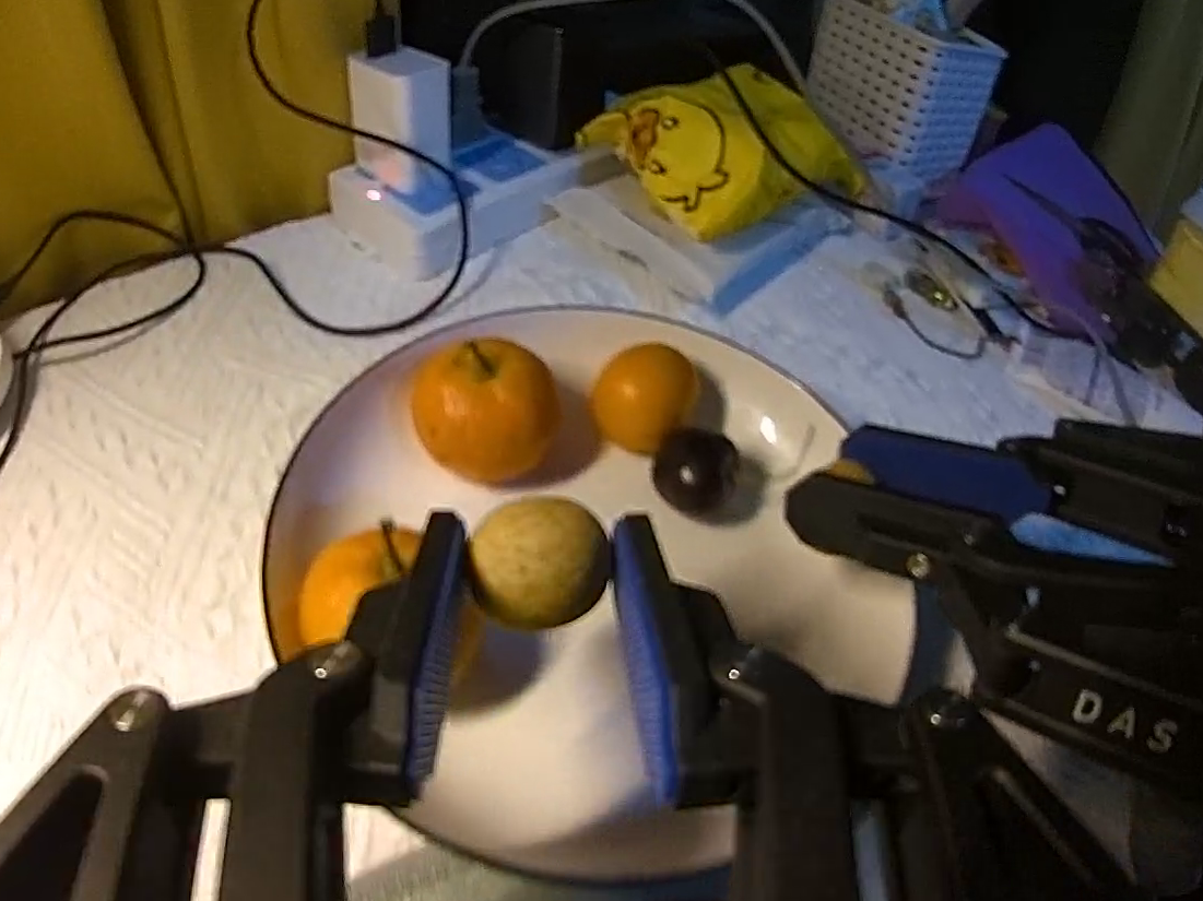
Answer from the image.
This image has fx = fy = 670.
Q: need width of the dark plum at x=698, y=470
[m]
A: Somewhere near 0.026 m.
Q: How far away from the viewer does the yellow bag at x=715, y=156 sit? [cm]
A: It's roughly 27.3 cm from the lens.
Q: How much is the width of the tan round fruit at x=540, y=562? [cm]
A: That'd be about 2.4 cm.
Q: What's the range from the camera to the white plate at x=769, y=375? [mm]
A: About 218 mm from the camera.
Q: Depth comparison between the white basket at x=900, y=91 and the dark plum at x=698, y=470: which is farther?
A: The white basket sits farther back.
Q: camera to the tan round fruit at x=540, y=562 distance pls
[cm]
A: I'd estimate 10.8 cm.
